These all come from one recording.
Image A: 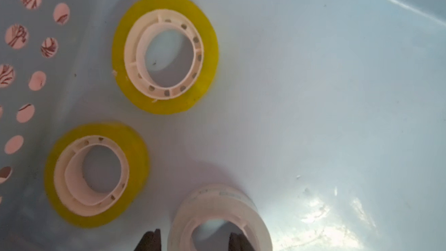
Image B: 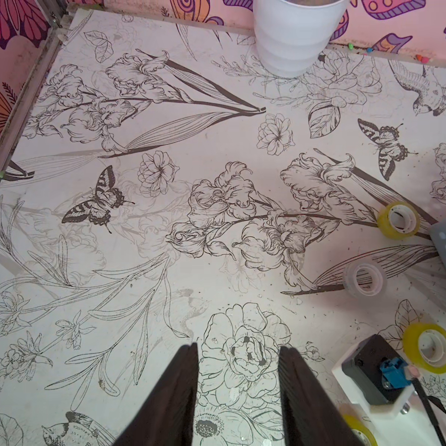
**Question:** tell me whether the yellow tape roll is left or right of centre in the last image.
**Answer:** right

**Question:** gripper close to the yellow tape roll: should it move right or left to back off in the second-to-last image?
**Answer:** right

